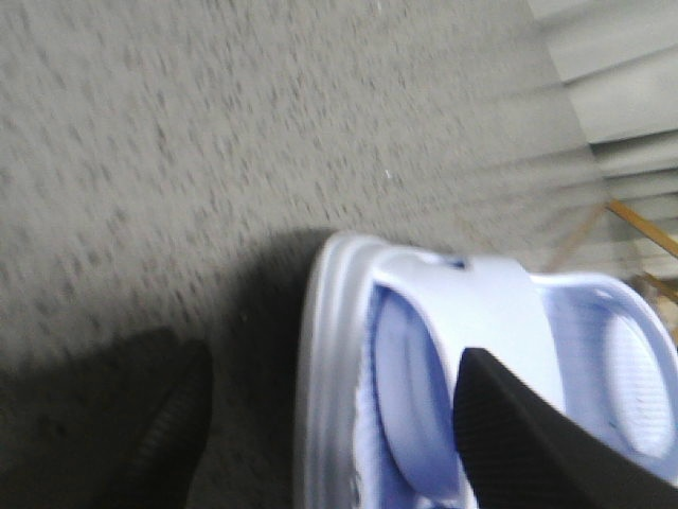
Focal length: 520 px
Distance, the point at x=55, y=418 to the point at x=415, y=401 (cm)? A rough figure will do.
9 cm
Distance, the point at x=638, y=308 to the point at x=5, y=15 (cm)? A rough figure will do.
28 cm
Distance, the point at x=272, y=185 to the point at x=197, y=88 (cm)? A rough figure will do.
4 cm
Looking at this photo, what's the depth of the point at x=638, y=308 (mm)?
263 mm
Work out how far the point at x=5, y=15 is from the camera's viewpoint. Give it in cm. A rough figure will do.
11 cm
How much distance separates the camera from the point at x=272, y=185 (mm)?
171 mm
